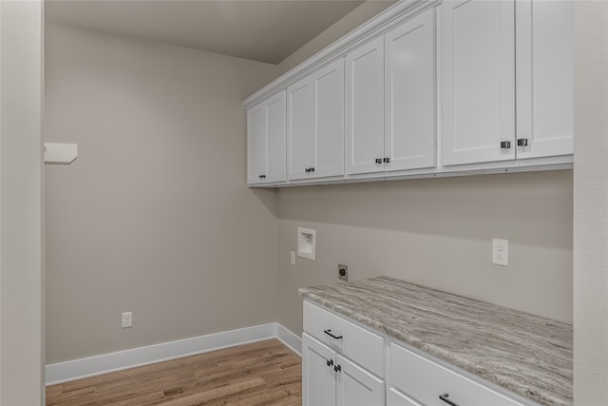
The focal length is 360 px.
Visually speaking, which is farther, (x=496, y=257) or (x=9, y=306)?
(x=496, y=257)

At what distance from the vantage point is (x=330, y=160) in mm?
2305

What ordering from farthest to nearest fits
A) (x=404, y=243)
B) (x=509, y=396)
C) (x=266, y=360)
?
(x=266, y=360)
(x=404, y=243)
(x=509, y=396)

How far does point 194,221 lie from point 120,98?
117cm

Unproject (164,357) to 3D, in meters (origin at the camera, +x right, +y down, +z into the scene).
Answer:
(-1.19, 1.33, 3.13)

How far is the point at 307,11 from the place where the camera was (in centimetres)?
262

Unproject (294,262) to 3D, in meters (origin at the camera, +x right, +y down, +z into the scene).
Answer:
(-0.08, 0.55, 3.36)

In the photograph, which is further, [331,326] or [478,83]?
[331,326]

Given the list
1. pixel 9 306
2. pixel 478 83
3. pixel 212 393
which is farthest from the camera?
pixel 212 393

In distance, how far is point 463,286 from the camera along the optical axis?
180cm

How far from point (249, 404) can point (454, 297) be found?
5.16ft

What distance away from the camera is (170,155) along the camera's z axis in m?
3.16

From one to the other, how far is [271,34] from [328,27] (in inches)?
18.5

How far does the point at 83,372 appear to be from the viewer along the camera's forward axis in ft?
9.30

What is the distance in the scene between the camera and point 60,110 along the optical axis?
2752 millimetres

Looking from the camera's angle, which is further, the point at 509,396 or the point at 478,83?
the point at 478,83

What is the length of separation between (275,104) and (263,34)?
57 centimetres

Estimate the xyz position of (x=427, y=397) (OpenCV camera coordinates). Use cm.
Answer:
(42, 67, 125)

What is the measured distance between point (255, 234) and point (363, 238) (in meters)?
1.37

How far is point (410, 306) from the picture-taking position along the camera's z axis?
1.66 meters

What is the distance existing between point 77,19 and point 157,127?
3.05 ft

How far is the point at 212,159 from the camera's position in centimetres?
334

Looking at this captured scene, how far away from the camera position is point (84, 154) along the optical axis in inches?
112
